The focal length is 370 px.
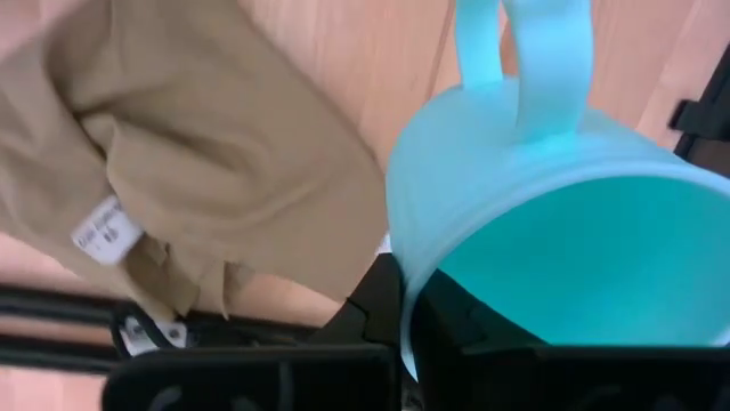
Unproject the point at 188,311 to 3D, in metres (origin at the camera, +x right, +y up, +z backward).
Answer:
(-0.159, -0.091, -0.327)

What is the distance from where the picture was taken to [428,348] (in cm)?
7.7

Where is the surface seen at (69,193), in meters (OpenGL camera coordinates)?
(-0.222, 0.011, -0.272)

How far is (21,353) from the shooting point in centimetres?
31.6

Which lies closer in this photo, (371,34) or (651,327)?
(651,327)

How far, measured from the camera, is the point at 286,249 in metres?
0.316

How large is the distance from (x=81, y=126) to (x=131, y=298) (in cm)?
13.8

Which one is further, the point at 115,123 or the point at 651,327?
the point at 115,123

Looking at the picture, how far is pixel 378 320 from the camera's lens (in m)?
0.066

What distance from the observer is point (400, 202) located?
10.7 cm

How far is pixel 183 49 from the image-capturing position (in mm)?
255

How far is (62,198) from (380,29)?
268 mm

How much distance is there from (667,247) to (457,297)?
7.0cm

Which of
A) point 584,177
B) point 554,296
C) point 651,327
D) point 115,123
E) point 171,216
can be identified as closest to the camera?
point 584,177

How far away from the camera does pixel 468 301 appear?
74mm

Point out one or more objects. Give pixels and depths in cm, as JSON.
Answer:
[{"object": "handle", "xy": [545, 57], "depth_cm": 7.0}]

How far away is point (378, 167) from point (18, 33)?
27.1 cm

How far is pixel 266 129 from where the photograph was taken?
282 millimetres
